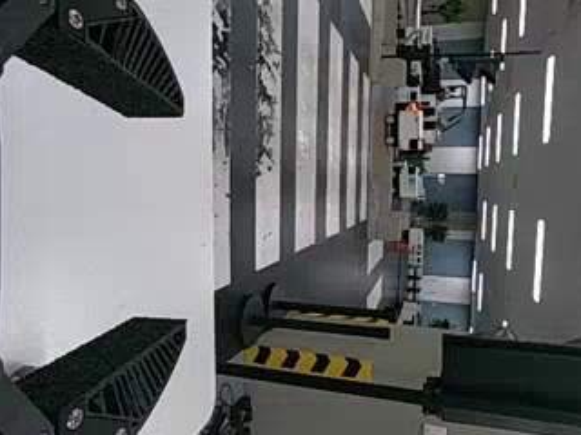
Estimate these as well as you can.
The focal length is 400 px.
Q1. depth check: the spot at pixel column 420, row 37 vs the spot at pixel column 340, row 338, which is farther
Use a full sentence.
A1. For the spot at pixel column 420, row 37 versus the spot at pixel column 340, row 338, the deeper object is the spot at pixel column 420, row 37.

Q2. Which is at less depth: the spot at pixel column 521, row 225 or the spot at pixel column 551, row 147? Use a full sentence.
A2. Of the spot at pixel column 521, row 225 and the spot at pixel column 551, row 147, the lower depth value goes to the spot at pixel column 551, row 147.

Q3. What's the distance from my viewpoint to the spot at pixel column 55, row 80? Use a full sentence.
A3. In this image, the depth of the spot at pixel column 55, row 80 is roughly 0.42 m.

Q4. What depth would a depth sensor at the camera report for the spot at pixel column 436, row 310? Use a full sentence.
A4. By my estimate, the spot at pixel column 436, row 310 is 12.94 m from the camera.

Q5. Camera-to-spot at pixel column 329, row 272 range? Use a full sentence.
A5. The spot at pixel column 329, row 272 sits 4.41 m from the camera.

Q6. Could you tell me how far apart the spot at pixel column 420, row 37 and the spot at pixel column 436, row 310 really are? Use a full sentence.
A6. In the real scene, the spot at pixel column 420, row 37 and the spot at pixel column 436, row 310 are separated by 8.77 m, point to point.

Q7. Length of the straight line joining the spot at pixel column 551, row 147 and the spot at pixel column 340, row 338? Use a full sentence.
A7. The estimated distance from the spot at pixel column 340, row 338 to the spot at pixel column 551, row 147 is 4.67 m.

